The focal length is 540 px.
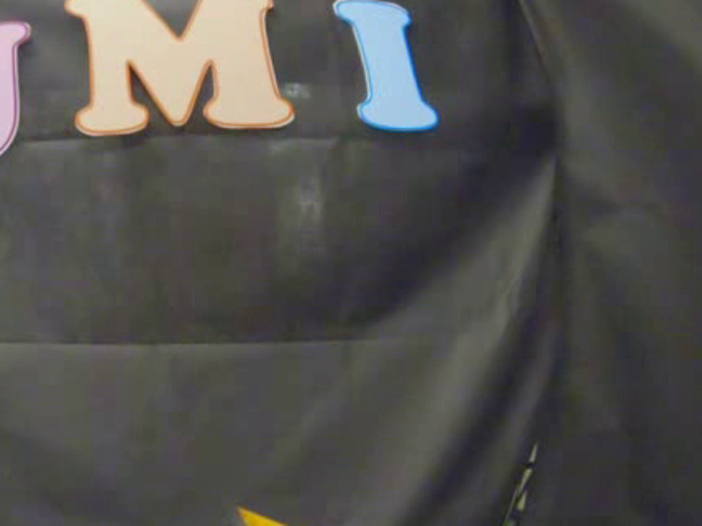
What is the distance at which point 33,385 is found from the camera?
70.5 centimetres

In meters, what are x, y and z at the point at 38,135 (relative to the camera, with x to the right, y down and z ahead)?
(-0.462, -0.244, 0.713)

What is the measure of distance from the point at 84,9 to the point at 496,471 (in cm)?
119.4

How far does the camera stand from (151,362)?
0.773m

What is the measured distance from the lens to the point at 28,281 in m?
0.713

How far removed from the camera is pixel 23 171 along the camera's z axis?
71.1cm

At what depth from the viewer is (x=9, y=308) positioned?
0.700 metres

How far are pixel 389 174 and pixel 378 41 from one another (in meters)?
0.274

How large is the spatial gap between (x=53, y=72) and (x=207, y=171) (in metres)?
0.314

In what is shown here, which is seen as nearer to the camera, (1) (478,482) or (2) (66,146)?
(2) (66,146)

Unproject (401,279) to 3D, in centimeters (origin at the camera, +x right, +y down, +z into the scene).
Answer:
(8.7, 2.9, 91.4)

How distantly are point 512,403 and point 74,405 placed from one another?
0.796m

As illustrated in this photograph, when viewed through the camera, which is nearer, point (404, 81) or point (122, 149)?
point (122, 149)

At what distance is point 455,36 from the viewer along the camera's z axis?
955mm

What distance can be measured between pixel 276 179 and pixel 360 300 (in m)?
0.258

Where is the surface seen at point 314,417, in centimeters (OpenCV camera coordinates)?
(-4.9, 28.6, 85.9)

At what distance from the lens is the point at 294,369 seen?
2.798ft

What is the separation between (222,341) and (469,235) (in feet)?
1.599

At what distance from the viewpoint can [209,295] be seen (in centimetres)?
80.5

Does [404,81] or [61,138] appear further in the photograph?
[404,81]

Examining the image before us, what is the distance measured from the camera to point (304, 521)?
33.24 inches
